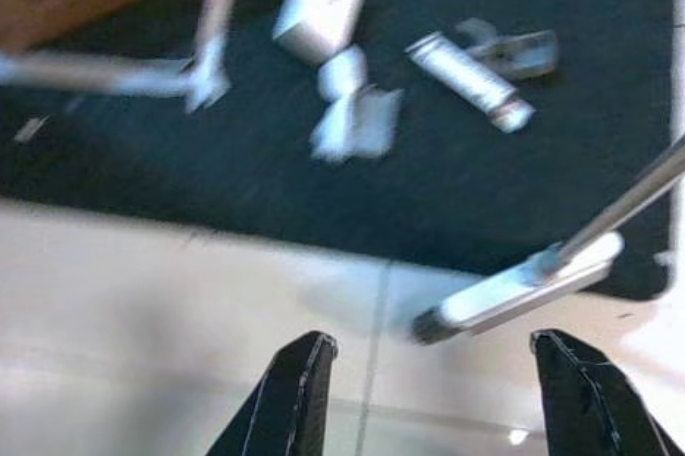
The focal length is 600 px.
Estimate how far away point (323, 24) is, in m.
0.748
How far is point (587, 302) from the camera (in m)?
0.738
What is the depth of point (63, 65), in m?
0.809
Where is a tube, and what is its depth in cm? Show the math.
Position in the image: (471, 79)
Endpoints: (420, 41), (526, 122)
Apparent size = √((526 − 420)² + (122 − 41)²) = 133 px
Real size ≈ 18.1 cm
Distance = focal length × real size ÷ apparent size = 600 × 18.1 ÷ 133 = 81.7 cm
